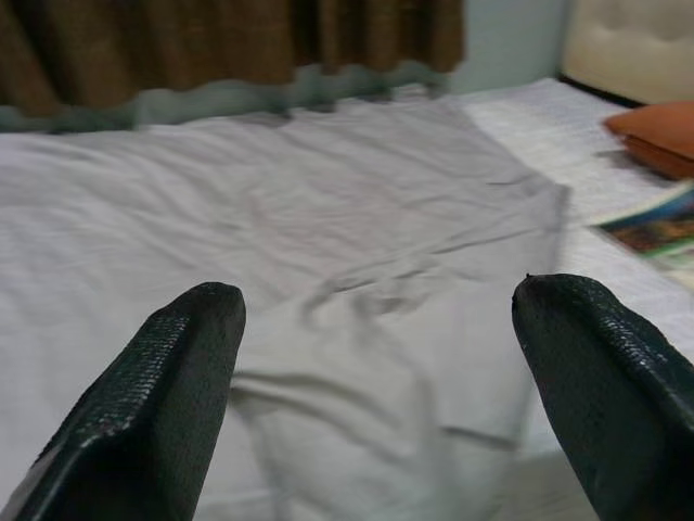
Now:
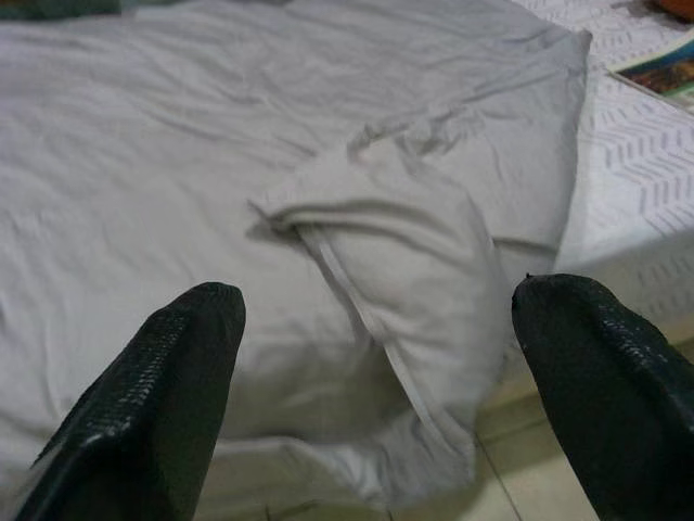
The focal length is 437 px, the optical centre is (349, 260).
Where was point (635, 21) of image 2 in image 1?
[617, 172]
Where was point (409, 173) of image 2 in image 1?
[358, 345]
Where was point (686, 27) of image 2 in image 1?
[667, 184]
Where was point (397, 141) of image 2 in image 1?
[356, 302]
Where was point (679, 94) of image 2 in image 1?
[659, 256]
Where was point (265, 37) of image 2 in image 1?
[261, 161]
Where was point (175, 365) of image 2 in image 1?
on the gripper
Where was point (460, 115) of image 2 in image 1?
[428, 272]
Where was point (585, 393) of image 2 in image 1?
on the gripper
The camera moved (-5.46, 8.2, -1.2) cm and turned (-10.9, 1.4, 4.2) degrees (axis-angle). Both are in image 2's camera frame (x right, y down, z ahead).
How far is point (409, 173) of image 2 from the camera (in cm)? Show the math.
Same point in image 1: (358, 345)
Lens distortion: small
Corrected for the turn = (358, 345) rotated by (10.9, -1.4, -4.2) degrees = (350, 260)
Shift in y = 260 − 173 = 87 px
Pixels from centre = 260 − 260 = 0 px
Depth = (focal length × move down − pixels from centre × move ahead) / shift = (437 × 8.2 − 0 × (-1.2)) / 87 = (3583.4 − 0) / 87 = 3583.4 / 87 = 41.2 cm
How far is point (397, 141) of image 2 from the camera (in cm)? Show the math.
Same point in image 1: (356, 302)
Lens distortion: small
Corrected for the turn = (356, 302) rotated by (10.9, -1.4, -4.2) degrees = (345, 218)
Shift in y = 218 − 141 = 77 px
Pixels from centre = 218 − 260 = -42 px
Depth = (focal length × move down − pixels from centre × move ahead) / shift = (437 × 8.2 − (-42) × (-1.2)) / 77 = (3583.4 − 50.4) / 77 = 3533 / 77 = 45.9 cm
